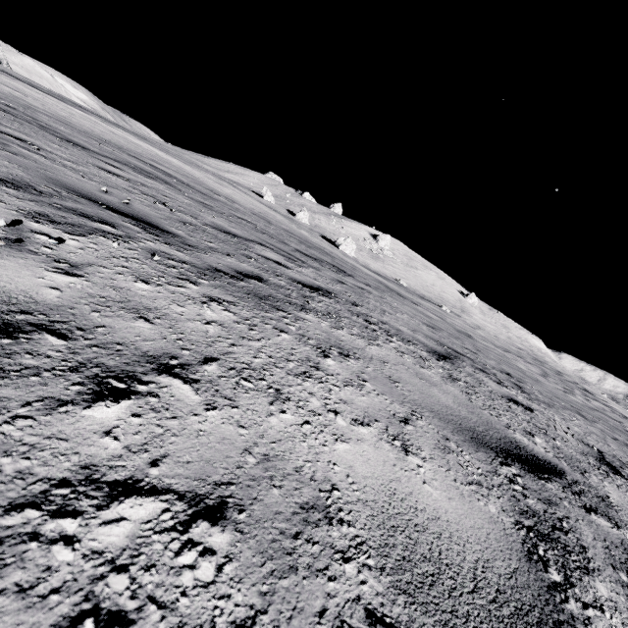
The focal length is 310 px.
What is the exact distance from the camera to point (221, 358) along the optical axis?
151 centimetres

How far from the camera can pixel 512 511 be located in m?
1.51

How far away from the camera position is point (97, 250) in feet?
6.59

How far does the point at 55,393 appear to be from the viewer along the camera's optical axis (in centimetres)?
95

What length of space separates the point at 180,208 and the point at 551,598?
6124 mm

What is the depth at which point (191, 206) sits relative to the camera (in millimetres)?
6363

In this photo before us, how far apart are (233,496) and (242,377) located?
1.96ft

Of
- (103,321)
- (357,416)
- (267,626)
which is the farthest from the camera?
(357,416)

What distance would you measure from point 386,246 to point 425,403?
2722 inches

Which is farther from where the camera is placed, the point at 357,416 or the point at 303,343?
the point at 303,343

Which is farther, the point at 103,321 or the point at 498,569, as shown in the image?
the point at 103,321

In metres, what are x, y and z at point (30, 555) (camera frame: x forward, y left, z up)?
(0.61, 0.55, -0.47)

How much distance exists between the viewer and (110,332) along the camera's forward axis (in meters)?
1.33

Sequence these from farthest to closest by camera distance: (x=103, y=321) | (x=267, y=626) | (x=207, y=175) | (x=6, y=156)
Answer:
(x=207, y=175), (x=6, y=156), (x=103, y=321), (x=267, y=626)

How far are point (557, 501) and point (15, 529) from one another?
247 centimetres

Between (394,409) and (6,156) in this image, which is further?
(6,156)

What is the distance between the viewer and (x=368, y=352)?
2.75 meters

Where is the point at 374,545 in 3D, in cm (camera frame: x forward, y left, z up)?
(99, -19, -73)

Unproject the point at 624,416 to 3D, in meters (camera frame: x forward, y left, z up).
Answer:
(29.08, -28.76, -9.50)

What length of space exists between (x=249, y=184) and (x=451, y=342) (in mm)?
73671

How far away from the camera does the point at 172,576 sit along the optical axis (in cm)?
69

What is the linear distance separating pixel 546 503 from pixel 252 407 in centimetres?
173

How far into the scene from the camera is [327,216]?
231 ft
